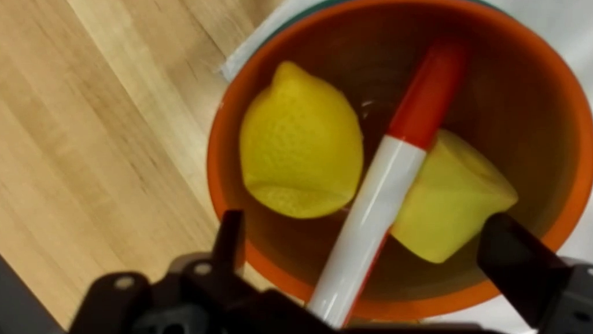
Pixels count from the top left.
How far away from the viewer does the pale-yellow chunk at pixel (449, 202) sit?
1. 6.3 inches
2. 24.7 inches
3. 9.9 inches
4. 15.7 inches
1
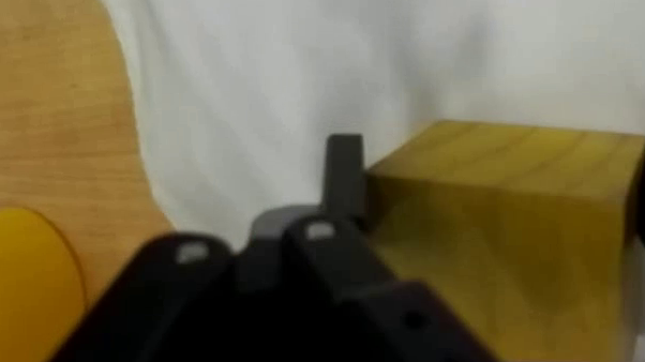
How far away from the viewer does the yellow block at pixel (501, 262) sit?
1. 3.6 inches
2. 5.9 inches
2
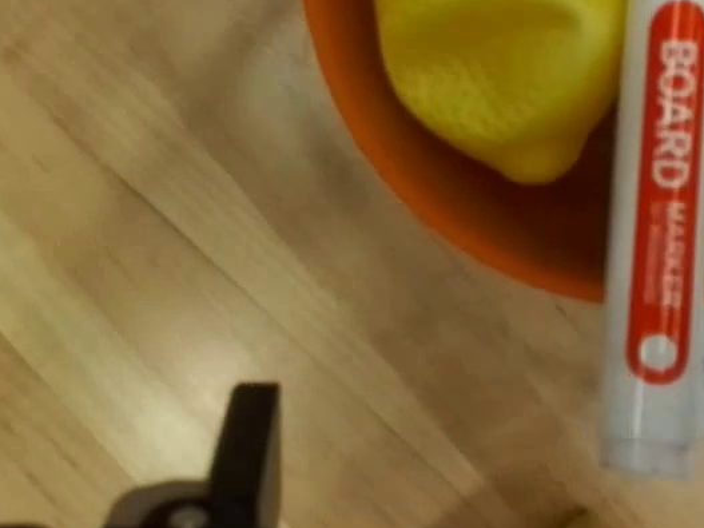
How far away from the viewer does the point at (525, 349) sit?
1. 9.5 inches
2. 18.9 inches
1
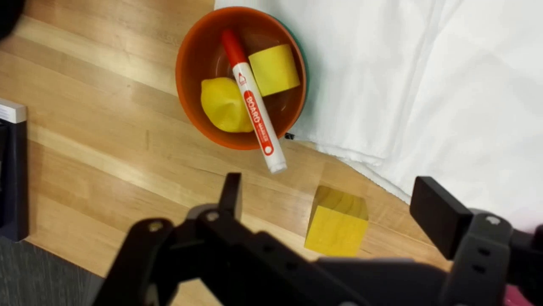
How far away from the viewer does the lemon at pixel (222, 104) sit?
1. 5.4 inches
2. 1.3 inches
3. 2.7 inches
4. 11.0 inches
4
